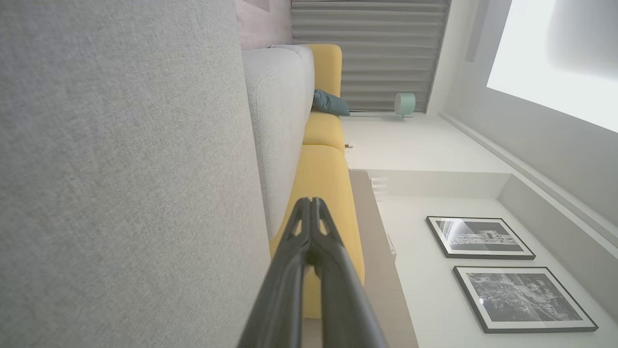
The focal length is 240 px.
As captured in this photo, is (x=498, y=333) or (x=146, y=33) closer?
(x=146, y=33)

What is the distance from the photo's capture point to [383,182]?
2.124 meters

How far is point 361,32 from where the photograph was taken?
307.5cm

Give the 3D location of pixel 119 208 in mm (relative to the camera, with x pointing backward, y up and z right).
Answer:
(-141, -15, -116)

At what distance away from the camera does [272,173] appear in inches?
28.16

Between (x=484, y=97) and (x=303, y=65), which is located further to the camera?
(x=484, y=97)

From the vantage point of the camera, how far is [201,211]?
0.229 meters

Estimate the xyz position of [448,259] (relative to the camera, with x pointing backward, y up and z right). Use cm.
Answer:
(-153.2, -49.9, 92.6)

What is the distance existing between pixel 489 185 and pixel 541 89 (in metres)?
0.909

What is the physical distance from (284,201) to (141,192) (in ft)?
2.350

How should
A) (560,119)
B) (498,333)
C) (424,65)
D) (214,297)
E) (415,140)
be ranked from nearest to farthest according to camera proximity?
(214,297) → (498,333) → (560,119) → (415,140) → (424,65)

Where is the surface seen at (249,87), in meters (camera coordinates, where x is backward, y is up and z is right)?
(-0.561, 0.232, -0.141)

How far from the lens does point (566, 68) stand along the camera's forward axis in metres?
1.641

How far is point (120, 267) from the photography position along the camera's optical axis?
0.143 meters

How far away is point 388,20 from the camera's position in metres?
2.968

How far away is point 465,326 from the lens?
3.785 feet

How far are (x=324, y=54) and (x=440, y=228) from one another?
2.018 meters

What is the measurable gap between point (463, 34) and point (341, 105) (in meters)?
2.004

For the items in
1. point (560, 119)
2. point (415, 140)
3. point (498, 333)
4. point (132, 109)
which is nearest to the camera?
point (132, 109)

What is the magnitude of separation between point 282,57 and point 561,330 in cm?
188.2

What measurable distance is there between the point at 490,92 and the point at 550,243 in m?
1.766

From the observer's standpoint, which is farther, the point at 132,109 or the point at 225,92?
the point at 225,92

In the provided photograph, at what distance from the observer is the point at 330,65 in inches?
98.54
